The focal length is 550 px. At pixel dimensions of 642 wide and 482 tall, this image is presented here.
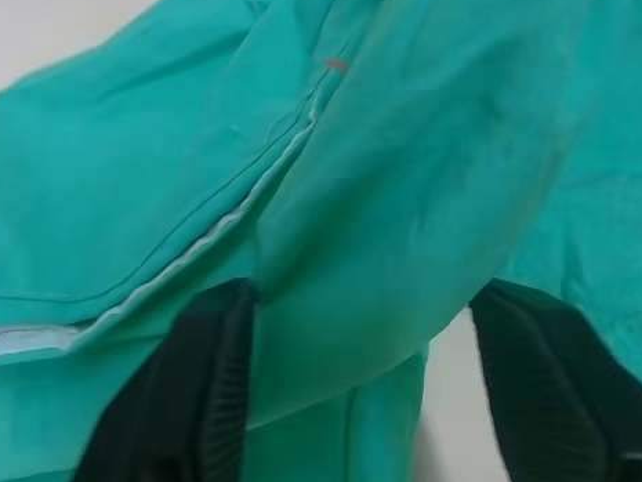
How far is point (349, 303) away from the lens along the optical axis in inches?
3.66

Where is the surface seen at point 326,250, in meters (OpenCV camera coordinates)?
(0.001, 0.002, 0.095)

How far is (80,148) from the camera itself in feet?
0.566

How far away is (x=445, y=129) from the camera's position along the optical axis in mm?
84

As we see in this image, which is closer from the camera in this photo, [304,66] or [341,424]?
[341,424]

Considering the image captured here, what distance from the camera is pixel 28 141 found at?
172 millimetres

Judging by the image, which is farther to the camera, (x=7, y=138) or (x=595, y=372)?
(x=7, y=138)

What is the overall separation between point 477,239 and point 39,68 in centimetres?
18.2

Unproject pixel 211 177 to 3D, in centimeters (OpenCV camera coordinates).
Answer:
(-2.9, -1.7, 14.5)

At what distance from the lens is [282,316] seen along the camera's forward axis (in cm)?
10.0

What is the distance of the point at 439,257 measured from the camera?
0.085 meters

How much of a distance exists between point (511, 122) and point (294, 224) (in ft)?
0.127

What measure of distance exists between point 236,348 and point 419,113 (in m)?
0.045

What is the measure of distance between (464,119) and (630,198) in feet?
0.239

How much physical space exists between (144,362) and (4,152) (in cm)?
12.9

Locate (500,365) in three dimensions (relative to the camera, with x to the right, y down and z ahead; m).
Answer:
(0.027, 0.019, 0.083)

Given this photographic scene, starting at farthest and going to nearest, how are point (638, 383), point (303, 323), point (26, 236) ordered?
point (26, 236) → point (303, 323) → point (638, 383)

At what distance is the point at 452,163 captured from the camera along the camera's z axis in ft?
0.278

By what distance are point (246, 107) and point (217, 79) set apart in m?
0.025

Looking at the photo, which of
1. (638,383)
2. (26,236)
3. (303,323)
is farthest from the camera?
(26,236)

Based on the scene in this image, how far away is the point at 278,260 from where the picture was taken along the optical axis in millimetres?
98

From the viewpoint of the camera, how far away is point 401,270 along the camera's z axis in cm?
8.7

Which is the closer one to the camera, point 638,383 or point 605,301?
point 638,383
